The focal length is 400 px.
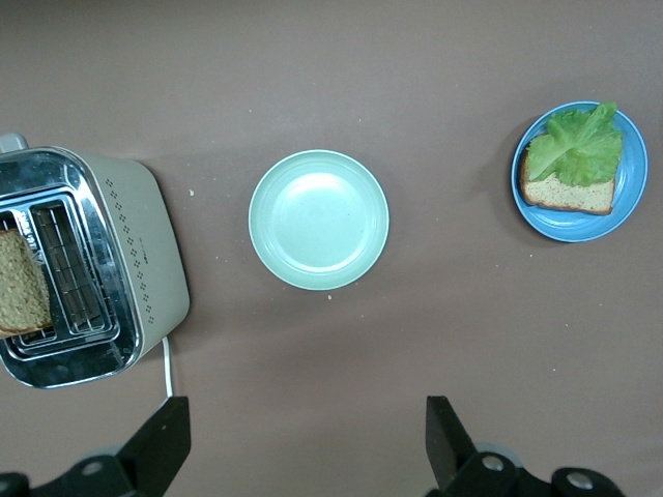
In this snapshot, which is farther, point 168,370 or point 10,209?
point 168,370

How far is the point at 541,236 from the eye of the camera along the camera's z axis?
601 mm

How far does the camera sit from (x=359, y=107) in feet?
1.866

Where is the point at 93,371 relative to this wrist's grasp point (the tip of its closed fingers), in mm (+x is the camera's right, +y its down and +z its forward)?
(-249, 65, 263)

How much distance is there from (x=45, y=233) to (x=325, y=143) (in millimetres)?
357

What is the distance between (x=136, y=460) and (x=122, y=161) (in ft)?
1.576

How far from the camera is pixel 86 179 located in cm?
40.2

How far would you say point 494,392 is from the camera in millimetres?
635

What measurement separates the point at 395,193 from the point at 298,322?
0.242m

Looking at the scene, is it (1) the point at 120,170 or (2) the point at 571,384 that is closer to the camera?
(1) the point at 120,170

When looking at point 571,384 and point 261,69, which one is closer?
point 261,69

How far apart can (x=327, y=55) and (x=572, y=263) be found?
0.476 m

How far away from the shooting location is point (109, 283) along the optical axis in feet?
1.358

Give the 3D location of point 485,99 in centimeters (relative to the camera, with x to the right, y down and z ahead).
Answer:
(21.5, -21.9, 57.1)

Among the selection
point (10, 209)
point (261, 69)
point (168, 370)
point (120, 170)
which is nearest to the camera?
point (10, 209)

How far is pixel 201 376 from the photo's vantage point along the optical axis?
62.0 centimetres

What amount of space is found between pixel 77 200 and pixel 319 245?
305mm

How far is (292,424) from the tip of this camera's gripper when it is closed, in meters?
0.518

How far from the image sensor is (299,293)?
0.605 meters

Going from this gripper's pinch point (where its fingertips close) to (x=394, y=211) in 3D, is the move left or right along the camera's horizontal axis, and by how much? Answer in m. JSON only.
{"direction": "right", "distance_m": 0.097}

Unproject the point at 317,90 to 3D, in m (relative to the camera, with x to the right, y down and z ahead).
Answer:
(-0.025, -0.229, 0.564)

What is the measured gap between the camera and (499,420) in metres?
0.642

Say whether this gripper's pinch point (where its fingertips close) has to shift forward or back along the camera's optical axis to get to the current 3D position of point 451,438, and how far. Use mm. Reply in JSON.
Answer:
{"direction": "back", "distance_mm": 46}

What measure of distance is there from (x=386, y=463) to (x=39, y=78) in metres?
0.771

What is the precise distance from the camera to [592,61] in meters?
0.567

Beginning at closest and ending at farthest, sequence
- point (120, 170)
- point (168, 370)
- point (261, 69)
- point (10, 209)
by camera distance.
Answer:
point (10, 209)
point (120, 170)
point (261, 69)
point (168, 370)

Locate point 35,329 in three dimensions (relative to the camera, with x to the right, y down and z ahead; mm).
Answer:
(-311, 80, 413)
